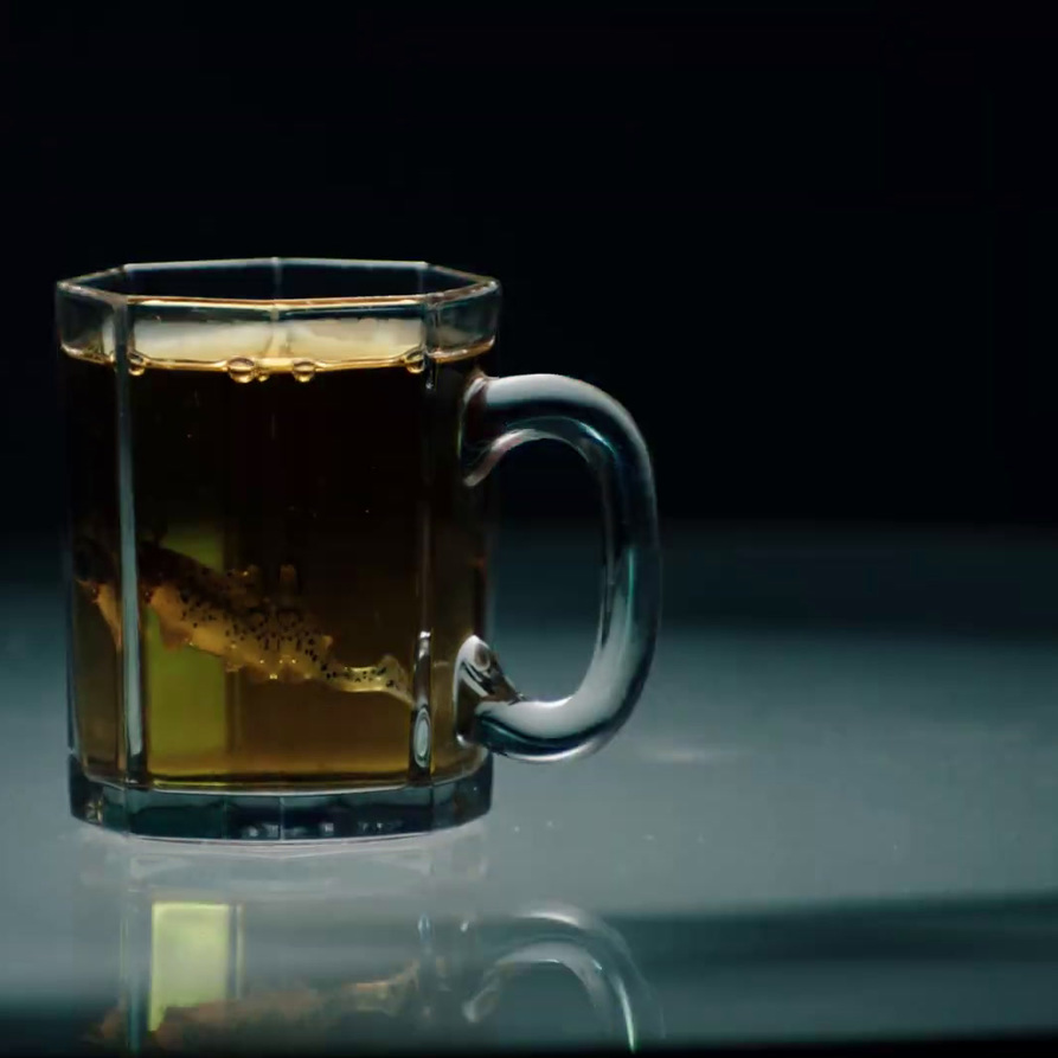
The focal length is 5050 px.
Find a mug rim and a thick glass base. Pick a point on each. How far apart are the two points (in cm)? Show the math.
Mug rim: pixel (353, 300), depth ≈ 82.8 cm
Thick glass base: pixel (280, 810), depth ≈ 83.7 cm
Gap in the image plane ≈ 8.5 cm
Depth gap = 83.7 - 82.8 = 0.9 cm
Distance = sqrt(gap in the image plane^2 + depth gap^2) = sqrt(8.5^2 + 0.9^2) = 8.5 cm
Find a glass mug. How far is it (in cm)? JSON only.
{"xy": [313, 549], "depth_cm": 83.3}
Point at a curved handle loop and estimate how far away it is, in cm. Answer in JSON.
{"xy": [621, 569], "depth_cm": 85.0}
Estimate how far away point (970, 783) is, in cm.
89.7
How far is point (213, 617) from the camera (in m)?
0.835
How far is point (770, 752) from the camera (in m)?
0.917
